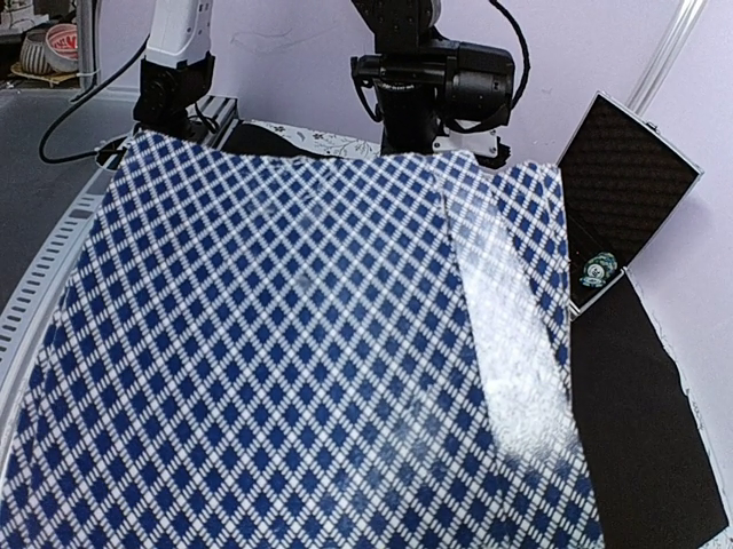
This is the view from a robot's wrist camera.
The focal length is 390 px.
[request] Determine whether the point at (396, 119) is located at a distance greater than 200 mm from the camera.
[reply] Yep
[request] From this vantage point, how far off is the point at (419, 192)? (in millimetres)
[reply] The point at (419, 192) sits 72 mm from the camera.
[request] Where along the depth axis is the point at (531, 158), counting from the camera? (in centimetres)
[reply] Along the camera's viewing axis, the point at (531, 158) is 72.3 cm out.
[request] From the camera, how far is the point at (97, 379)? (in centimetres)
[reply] The point at (97, 379) has a depth from the camera of 4.5 cm.
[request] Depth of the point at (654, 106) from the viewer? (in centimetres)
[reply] Seen from the camera, the point at (654, 106) lies at a depth of 57.0 cm.
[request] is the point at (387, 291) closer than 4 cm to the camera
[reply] Nope
